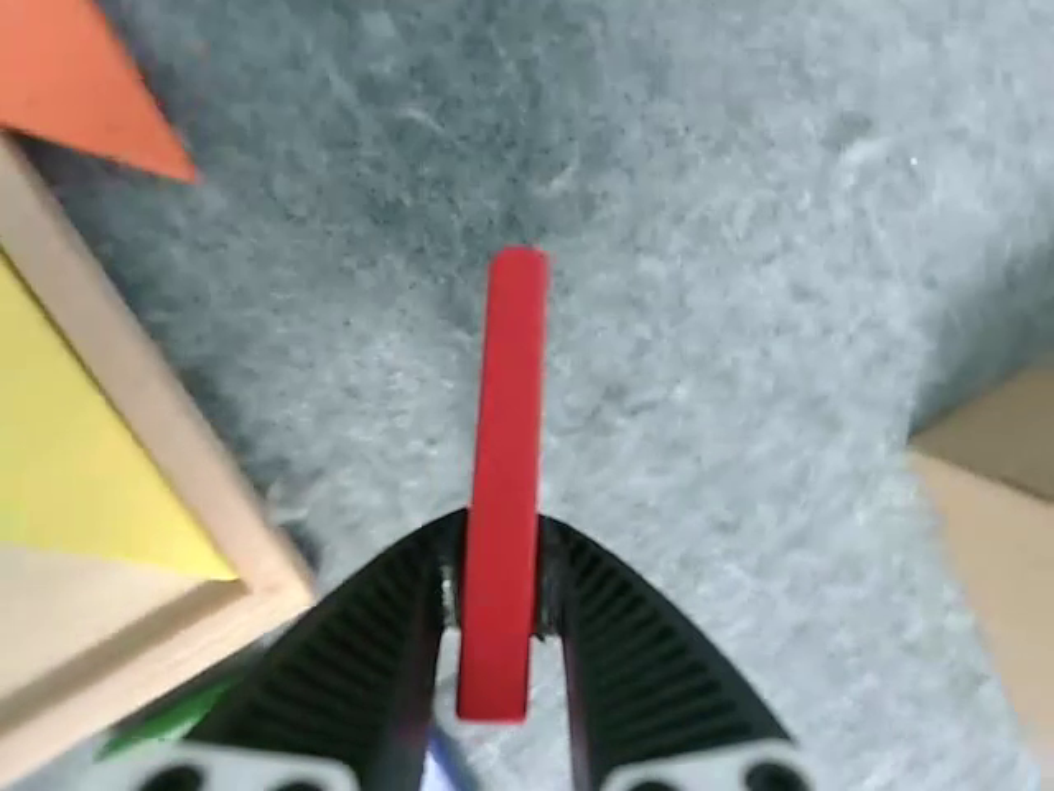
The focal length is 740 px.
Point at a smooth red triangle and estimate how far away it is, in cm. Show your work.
Pixel: (74, 91)
Opposite edges: (79, 148), (114, 33)
Span in the image = √((114 - 79)² + (148 - 33)²) = 120 px
Real span ≈ 2.1 cm
Depth = focal length · real span / span in the image = 740 · 2.1 / 120 = 12.9 cm
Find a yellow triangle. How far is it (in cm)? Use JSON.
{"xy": [83, 490], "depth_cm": 14.7}
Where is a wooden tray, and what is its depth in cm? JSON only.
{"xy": [101, 635], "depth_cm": 16.0}
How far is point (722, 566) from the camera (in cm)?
19.0
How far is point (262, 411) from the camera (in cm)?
16.0
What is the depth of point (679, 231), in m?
0.17
